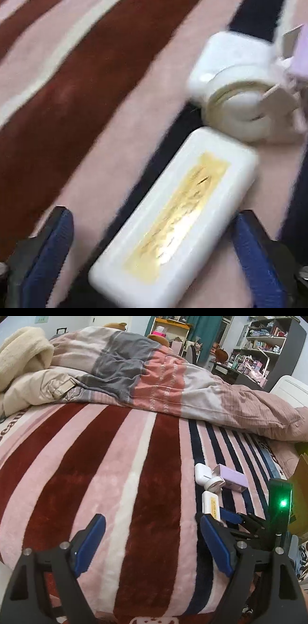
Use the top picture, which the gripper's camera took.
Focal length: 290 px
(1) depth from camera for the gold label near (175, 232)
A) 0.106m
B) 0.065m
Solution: A)
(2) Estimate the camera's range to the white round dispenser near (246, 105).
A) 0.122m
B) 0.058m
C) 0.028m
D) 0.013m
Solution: A)
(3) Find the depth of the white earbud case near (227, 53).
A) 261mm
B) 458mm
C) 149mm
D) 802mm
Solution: C)
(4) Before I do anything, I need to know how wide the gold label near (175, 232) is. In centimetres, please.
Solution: 1.3cm
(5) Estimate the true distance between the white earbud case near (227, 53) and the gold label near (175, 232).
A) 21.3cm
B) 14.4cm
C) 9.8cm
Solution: C)
